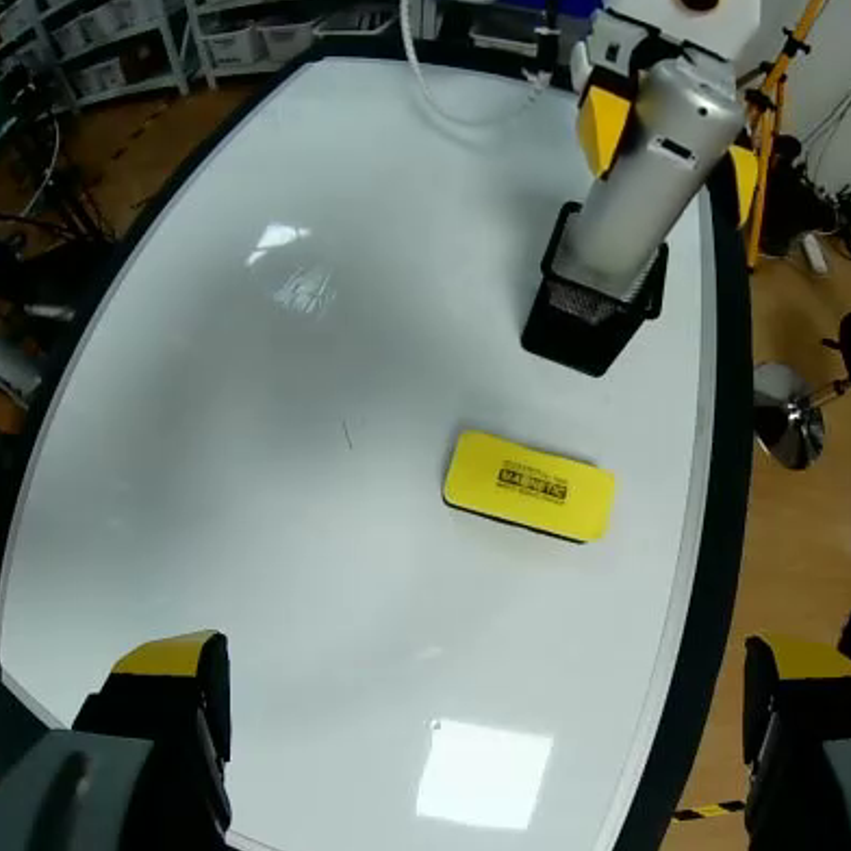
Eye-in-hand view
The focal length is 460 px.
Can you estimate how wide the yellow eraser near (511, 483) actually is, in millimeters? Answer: 48 mm
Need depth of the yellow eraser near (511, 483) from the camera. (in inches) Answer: 11.5 in
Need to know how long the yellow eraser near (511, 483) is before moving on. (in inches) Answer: 4.2 in
